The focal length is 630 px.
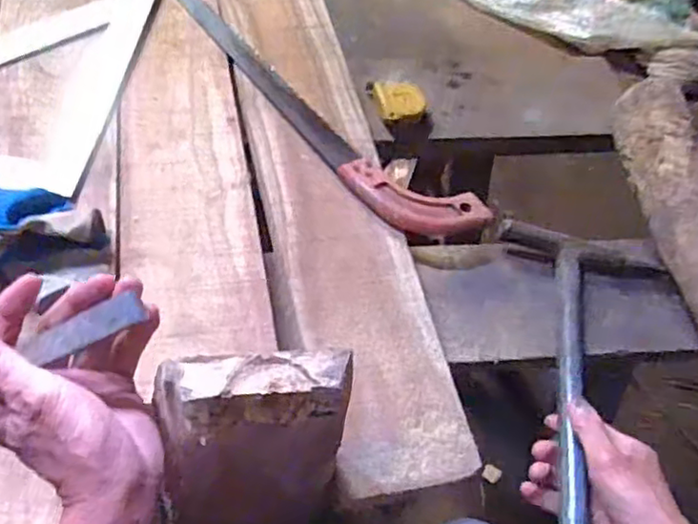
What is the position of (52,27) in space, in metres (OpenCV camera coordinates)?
(-0.358, -0.283, 0.734)

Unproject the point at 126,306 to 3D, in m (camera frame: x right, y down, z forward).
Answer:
(-0.125, 0.025, 0.339)

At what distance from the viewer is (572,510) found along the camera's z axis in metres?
0.535

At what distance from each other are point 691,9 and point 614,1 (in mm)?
176

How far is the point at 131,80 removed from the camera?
0.701m

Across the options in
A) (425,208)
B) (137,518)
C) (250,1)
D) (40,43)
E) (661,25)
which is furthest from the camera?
(661,25)

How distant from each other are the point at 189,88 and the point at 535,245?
0.416 m

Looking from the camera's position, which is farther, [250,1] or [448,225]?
[250,1]

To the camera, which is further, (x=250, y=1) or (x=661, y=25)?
(x=661, y=25)

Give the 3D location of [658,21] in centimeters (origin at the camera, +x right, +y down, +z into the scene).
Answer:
(71.6, -56.5, 165.7)

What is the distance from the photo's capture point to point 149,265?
0.571 m

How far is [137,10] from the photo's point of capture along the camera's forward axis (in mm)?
771

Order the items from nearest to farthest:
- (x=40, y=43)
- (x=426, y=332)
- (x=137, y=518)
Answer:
(x=137, y=518) < (x=426, y=332) < (x=40, y=43)

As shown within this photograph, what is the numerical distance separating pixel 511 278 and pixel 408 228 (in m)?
0.117

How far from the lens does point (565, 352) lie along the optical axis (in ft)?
2.012

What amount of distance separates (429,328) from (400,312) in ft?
0.098

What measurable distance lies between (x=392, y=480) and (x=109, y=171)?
15.92 inches

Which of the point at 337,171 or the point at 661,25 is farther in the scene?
the point at 661,25

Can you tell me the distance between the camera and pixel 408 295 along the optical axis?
60.4 cm

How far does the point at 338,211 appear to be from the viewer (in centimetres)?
65.2

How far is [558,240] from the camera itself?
68.8 centimetres

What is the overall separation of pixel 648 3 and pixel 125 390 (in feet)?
5.665

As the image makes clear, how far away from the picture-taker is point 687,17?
5.633 feet
